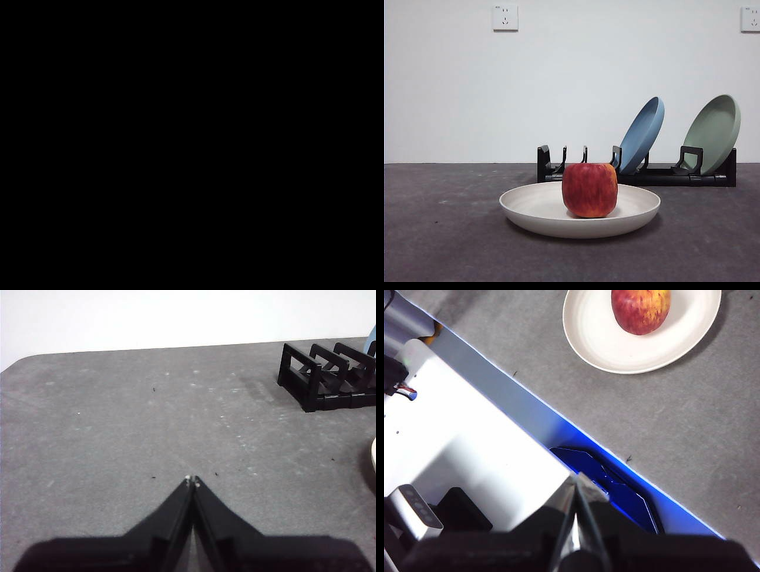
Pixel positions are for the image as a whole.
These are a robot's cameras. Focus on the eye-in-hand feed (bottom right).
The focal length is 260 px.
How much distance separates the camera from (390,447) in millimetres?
452

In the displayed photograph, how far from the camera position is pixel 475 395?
0.422 metres

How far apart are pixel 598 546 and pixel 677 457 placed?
0.258 m

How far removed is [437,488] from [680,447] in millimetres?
351

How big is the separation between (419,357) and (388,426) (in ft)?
0.444

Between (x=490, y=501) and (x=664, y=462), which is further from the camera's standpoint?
(x=490, y=501)

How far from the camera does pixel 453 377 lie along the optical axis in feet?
1.465

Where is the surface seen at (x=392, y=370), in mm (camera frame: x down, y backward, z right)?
(-108, -477, -331)

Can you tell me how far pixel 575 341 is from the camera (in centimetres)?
37.2

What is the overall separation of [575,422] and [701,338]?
0.190 meters

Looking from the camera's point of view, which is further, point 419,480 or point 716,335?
point 419,480

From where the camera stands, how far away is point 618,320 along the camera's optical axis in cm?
33.3

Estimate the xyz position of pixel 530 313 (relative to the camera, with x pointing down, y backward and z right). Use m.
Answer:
(-0.187, -0.425, -0.075)

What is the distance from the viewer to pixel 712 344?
32.6 centimetres

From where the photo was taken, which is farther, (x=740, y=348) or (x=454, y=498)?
(x=454, y=498)

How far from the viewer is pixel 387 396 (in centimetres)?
48.6

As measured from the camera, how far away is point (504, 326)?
435 millimetres
